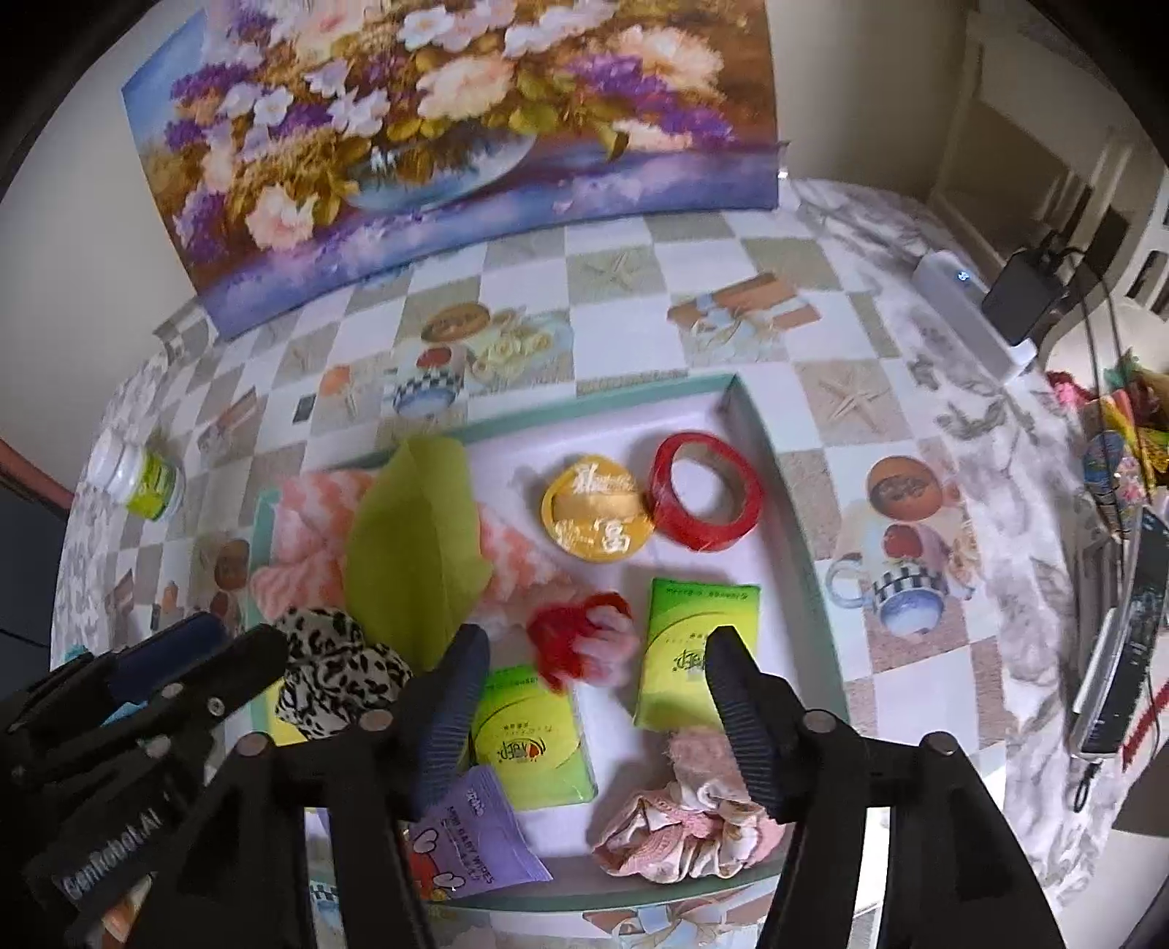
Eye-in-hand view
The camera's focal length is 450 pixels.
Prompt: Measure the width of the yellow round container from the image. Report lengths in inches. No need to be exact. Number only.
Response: 2

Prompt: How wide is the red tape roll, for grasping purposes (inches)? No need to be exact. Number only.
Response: 2

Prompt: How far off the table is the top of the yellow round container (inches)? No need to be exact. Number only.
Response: 1

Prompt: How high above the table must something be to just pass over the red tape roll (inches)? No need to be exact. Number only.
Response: 1

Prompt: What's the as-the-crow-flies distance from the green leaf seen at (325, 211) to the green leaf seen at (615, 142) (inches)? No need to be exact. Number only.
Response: 10

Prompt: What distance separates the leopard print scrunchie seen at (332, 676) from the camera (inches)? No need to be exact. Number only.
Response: 5

